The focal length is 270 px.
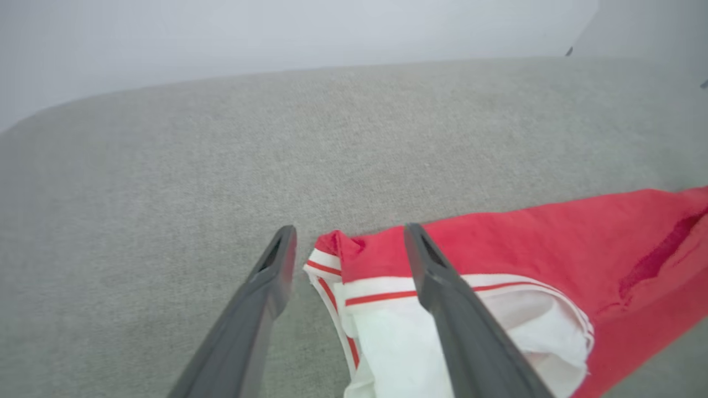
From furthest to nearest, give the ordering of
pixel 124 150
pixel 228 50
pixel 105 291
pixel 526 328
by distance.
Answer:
pixel 228 50, pixel 124 150, pixel 105 291, pixel 526 328

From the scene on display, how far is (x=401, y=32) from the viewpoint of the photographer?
0.50 m

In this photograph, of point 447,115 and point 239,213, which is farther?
point 447,115

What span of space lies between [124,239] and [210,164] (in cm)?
8.9

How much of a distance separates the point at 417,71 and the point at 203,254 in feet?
1.09

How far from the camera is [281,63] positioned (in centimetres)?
48.6

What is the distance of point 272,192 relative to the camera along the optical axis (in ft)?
0.78

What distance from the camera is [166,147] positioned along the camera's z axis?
0.26 m

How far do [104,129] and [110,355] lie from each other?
8.90 inches

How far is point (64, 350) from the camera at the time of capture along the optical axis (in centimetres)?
16.7

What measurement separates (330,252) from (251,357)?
14.1cm

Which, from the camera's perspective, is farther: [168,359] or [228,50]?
[228,50]

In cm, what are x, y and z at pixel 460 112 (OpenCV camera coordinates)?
(12.5, -8.9, 31.6)

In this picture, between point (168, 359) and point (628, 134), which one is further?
point (628, 134)

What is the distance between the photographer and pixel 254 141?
26.9 centimetres

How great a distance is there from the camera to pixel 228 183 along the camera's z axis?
240 mm

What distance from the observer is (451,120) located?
306 millimetres

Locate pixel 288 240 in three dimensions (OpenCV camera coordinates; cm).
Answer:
(-2.3, 1.8, 9.6)

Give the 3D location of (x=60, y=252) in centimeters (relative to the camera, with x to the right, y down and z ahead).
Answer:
(-22.9, 5.0, 20.2)

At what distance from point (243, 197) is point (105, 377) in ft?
0.48

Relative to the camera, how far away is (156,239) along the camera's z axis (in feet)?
0.69

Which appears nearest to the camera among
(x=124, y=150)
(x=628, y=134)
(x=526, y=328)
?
(x=526, y=328)

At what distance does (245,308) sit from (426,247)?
0.188 ft
